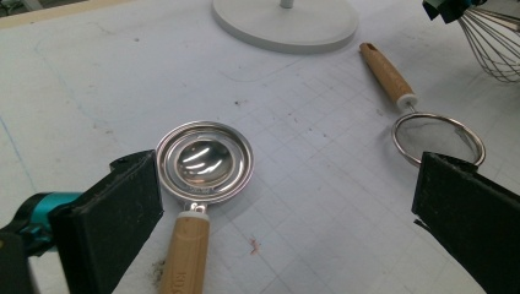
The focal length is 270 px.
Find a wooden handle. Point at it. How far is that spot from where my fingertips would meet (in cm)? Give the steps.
Where the fingertips would meet: pixel (282, 164), depth ≈ 11.4 cm
Wooden handle: pixel (184, 265), depth ≈ 14.8 cm
Ahead = object depth - fingertip depth = 14.8 - 11.4 = 3.4 cm
Right of the fingertips ≈ -5.2 cm
Down from the fingertips ≈ 5.9 cm
Straight-line distance = sqrt(ahead^2 + right^2 + down^2) = sqrt(3.4^2 + (-5.2)^2 + 5.9^2) = 8.6 cm
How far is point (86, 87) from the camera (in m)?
0.25
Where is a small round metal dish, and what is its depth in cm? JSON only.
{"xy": [205, 152], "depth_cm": 20.7}
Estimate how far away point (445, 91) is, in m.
0.31
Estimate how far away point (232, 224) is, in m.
0.18
